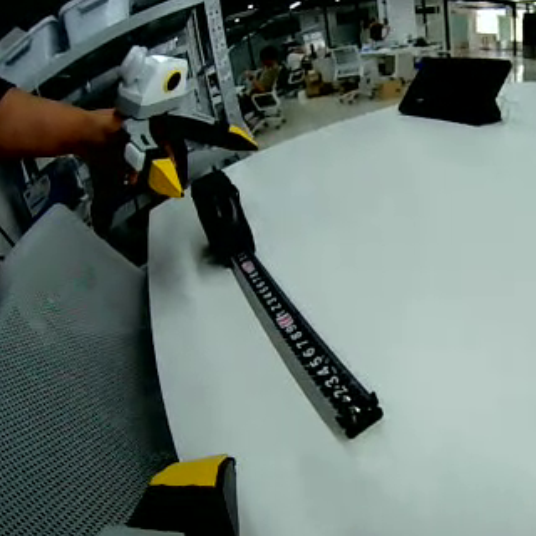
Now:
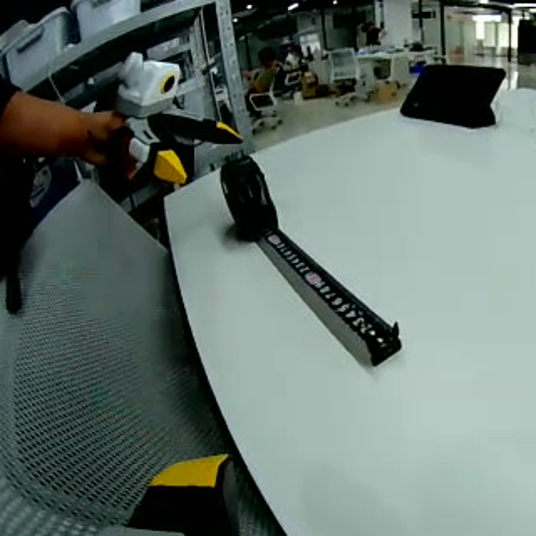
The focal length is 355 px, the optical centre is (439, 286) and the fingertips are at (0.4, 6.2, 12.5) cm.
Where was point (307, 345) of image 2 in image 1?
[275, 404]
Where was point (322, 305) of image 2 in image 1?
[292, 356]
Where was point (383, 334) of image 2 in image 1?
[360, 401]
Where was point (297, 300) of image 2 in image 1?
[267, 342]
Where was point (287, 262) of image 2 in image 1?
[258, 296]
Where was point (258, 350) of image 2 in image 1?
[223, 406]
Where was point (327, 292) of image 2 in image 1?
[298, 339]
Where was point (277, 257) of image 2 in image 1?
[248, 288]
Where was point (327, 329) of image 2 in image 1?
[297, 384]
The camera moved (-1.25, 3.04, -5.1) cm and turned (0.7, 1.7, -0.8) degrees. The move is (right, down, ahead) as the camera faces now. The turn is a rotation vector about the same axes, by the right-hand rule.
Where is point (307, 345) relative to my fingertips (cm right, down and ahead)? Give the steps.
In image 1: (275, 404)
Lens distortion: too large to triangulate
Estimated depth ≈ 24.1 cm
Right of the camera ≈ -9.5 cm
Down from the camera ≈ 4.3 cm
From the fingertips = (right, down, depth) - fingertips = (-9.5, 4.3, 24.1) - (0.4, 6.2, 12.5) = (-9.9, -1.9, 11.6) cm
Between the fingers? no
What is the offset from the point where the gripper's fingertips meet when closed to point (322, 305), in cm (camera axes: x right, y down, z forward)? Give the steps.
In image 1: (292, 356)
Lens distortion: large, but it mostly cancels out here
Without the rotation = (292, 356) rotated by (-0.7, -1.7, 0.8) degrees = (278, 359)
Disparity in y = 359 - 305 = 54 px
Pixels from centre = 359 - 286 = 73 px
Depth = (focal length × move down - pixels from centre × move ahead) / disparity = (355 × 3.04 - 73 × (-5.1)) / 54 = (1079.2 - (-372.3)) / 54 = 1451.5 / 54 = 26.9 cm
Right of the camera ≈ -9.2 cm
Down from the camera ≈ 1.5 cm
From the fingertips = (right, down, depth) - fingertips = (-9.2, 1.5, 26.9) - (0.4, 6.2, 12.5) = (-9.6, -4.7, 14.4) cm
Between the fingers? no
